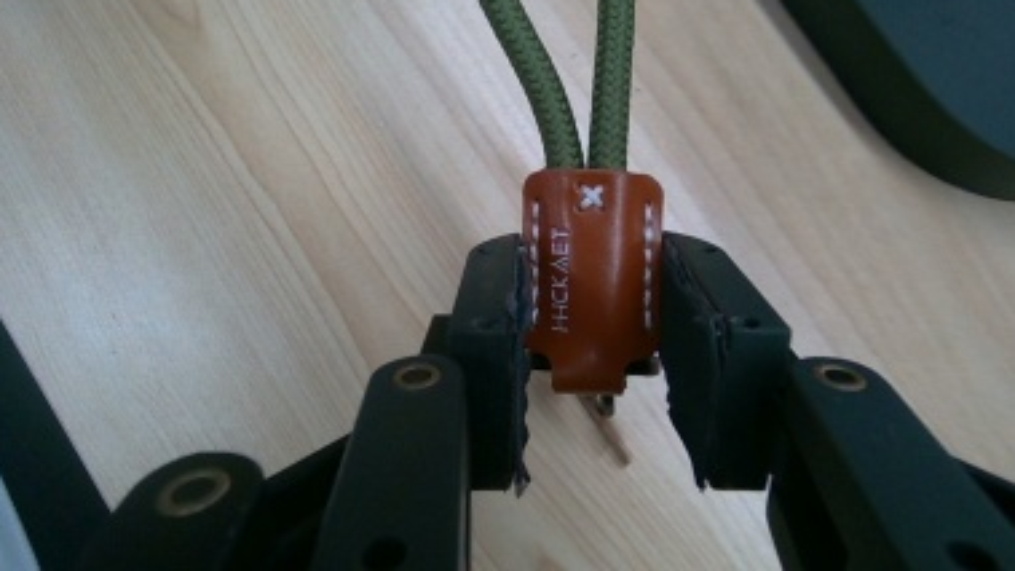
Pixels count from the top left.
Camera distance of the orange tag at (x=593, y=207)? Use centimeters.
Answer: 9.2 cm
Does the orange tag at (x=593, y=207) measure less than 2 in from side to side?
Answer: Yes
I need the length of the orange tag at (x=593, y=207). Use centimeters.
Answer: 3.5 cm
